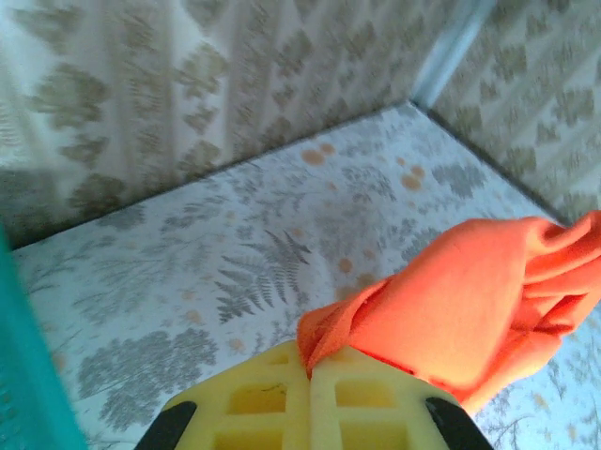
**I need to know: is point (438, 118) over 200 cm from the camera? Yes or no?**
No

**Point (332, 129) vs point (148, 123): is the first one farther from the camera? Yes or no?**
Yes

**Which is at a greater distance from the camera, point (342, 203) or point (226, 54)? Reply in plain English.**
I think point (342, 203).

**I want to know how far point (168, 19) is from the camera. Round it. Reply in plain English.**
About 35 cm.

**How far off is point (158, 22) from whoever took this picture? Round it. Reply in plain English.**
Close to 34 cm.

